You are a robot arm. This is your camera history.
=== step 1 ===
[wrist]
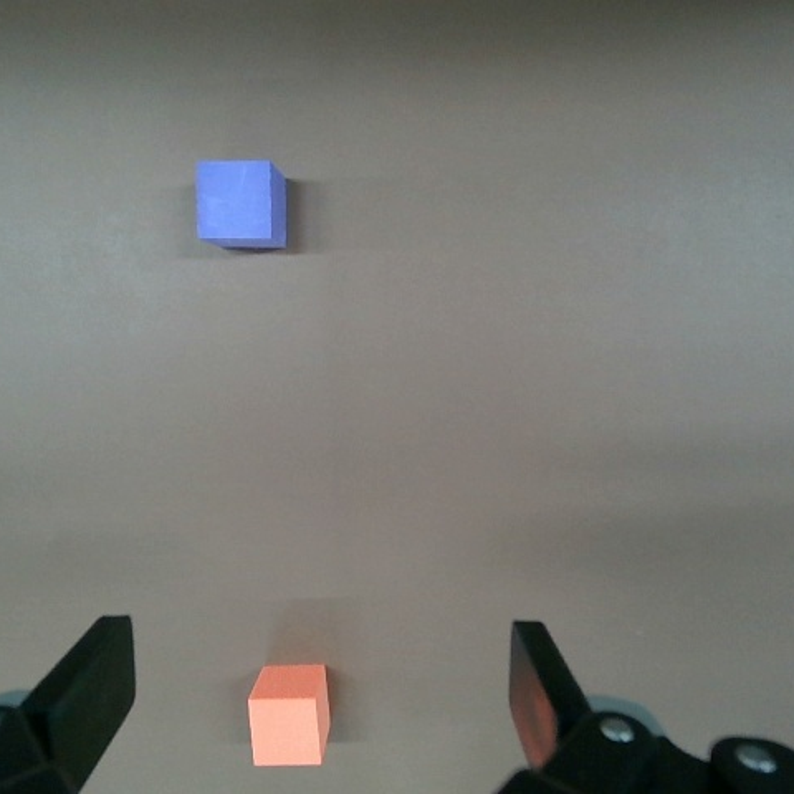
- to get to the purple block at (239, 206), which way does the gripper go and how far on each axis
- Left: 88 millimetres, then up: 171 millimetres, then forward: 357 millimetres.
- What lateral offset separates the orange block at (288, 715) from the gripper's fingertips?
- Left: 56 millimetres.
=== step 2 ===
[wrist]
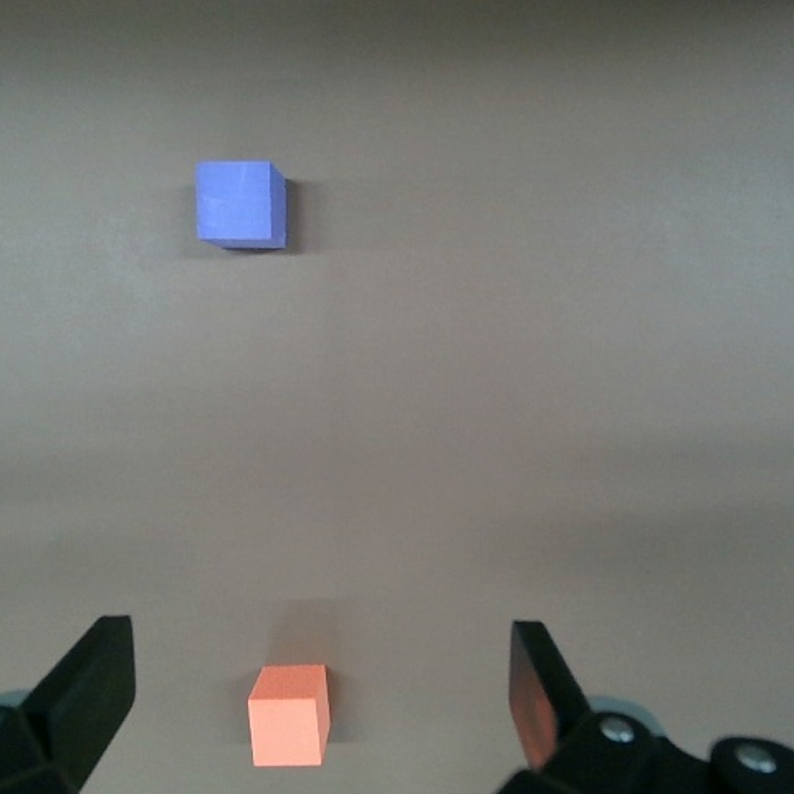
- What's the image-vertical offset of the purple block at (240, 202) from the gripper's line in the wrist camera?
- Up: 173 millimetres.
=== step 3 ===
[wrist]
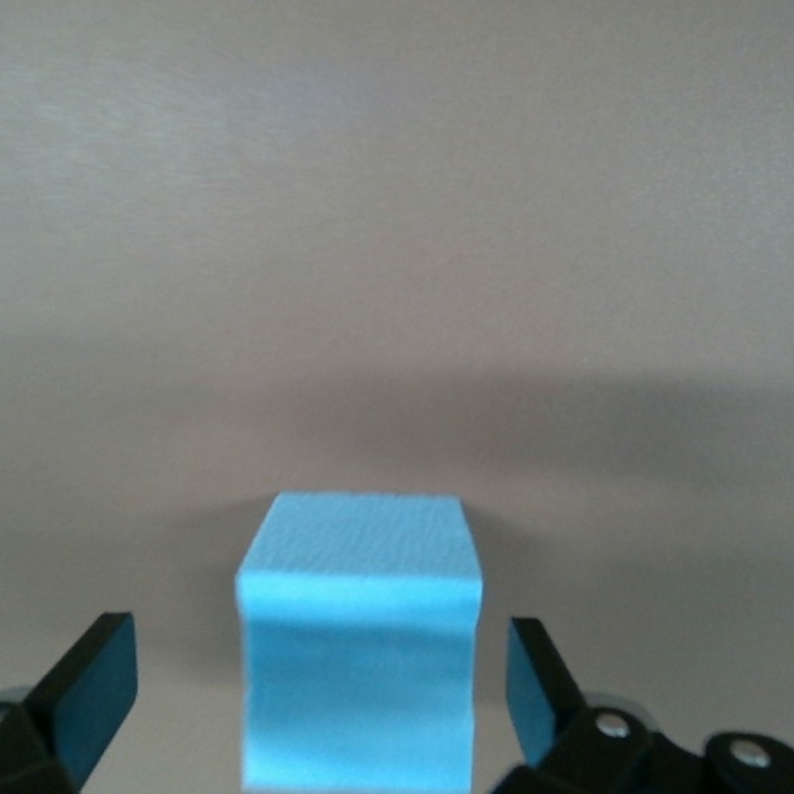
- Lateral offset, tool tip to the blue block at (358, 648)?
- Right: 8 millimetres.
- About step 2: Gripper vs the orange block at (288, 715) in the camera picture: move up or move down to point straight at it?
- Down.
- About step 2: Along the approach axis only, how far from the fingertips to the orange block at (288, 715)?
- 362 millimetres.
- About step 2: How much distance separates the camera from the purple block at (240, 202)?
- 498 millimetres.
